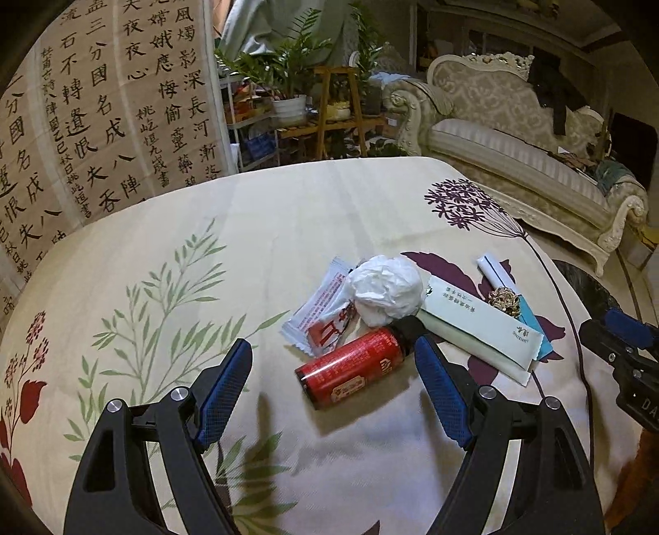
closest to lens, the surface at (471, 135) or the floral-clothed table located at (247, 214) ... floral-clothed table located at (247, 214)
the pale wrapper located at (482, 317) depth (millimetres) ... 133
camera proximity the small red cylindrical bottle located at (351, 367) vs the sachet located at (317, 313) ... small red cylindrical bottle
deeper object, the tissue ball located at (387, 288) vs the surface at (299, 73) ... surface at (299, 73)
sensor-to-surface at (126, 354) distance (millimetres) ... 133
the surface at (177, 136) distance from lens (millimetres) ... 645
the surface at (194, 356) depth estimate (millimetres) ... 137
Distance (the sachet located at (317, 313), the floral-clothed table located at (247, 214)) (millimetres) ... 153
